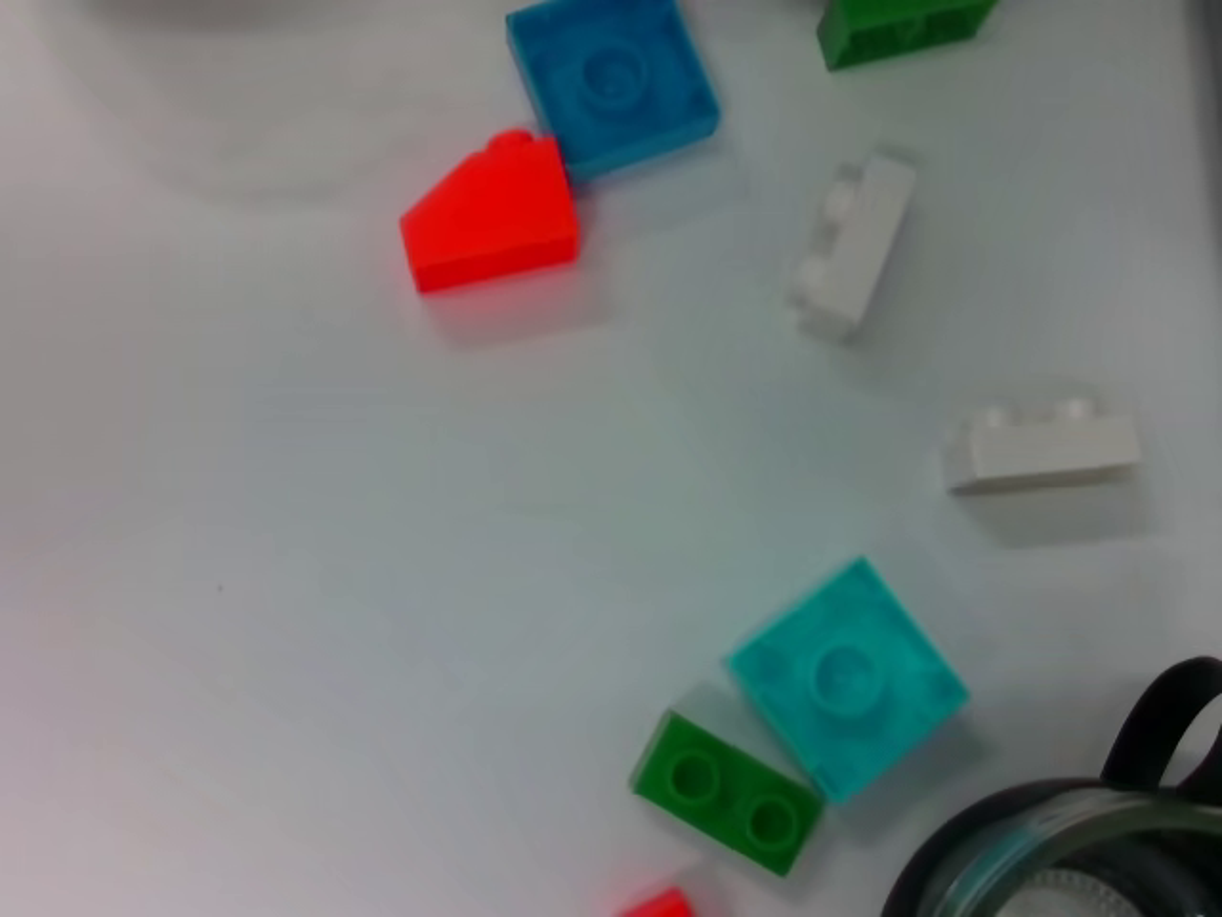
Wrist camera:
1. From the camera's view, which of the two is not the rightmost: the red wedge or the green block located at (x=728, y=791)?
The red wedge.
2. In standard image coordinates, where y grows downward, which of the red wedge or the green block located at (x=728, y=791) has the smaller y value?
The red wedge.
